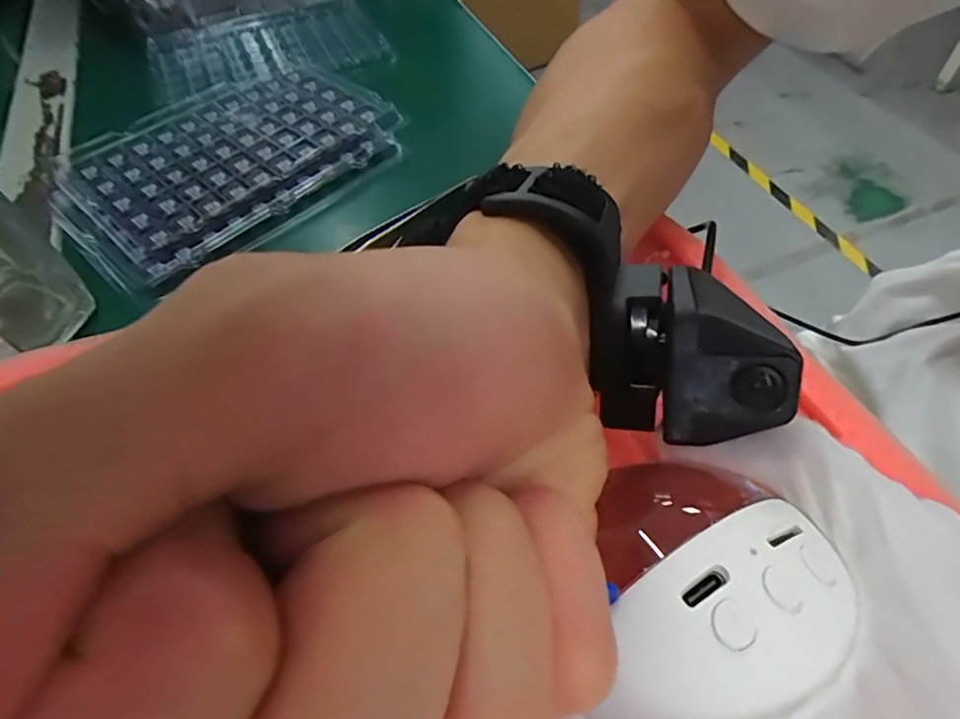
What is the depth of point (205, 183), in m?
0.314
